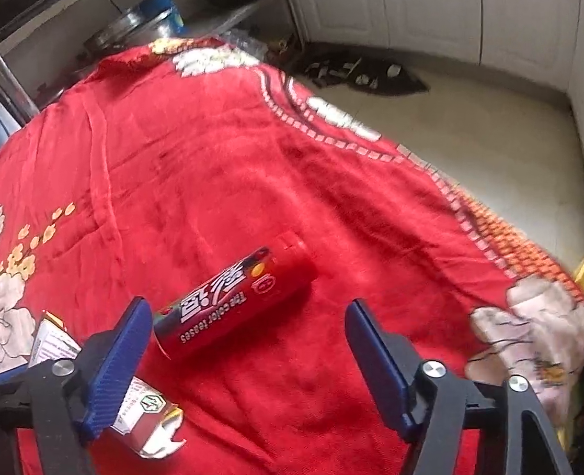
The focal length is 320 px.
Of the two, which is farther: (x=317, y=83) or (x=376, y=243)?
(x=317, y=83)

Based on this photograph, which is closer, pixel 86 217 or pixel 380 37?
pixel 86 217

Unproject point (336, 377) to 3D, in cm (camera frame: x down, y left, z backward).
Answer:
(6.8, -2.3, -14.6)

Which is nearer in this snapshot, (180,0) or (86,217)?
(86,217)

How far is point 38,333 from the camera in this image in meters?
0.156

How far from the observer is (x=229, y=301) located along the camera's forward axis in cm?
15.4

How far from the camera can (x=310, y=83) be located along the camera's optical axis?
132.9 centimetres

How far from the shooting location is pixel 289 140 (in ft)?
0.822

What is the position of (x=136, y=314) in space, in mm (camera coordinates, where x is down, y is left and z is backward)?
(28, 55, -104)

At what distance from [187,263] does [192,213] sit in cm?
4.1

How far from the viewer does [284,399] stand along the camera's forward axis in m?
0.145

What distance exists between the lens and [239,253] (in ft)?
0.653

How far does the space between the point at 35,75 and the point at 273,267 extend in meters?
1.173

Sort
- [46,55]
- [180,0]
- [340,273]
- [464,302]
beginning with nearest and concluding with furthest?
[464,302] < [340,273] < [46,55] < [180,0]

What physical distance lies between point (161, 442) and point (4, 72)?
32.18 inches

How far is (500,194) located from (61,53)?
154.1cm

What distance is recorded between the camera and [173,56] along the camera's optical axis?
1.363 ft

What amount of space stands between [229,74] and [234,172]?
0.171 meters

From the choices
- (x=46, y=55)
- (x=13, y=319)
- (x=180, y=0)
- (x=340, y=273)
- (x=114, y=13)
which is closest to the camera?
(x=340, y=273)

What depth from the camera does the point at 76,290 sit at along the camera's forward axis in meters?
0.208

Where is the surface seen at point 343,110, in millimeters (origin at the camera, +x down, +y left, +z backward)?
(-490, -212, -1175)

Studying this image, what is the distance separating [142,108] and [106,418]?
0.363 m

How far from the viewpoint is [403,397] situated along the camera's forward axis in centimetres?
7.4
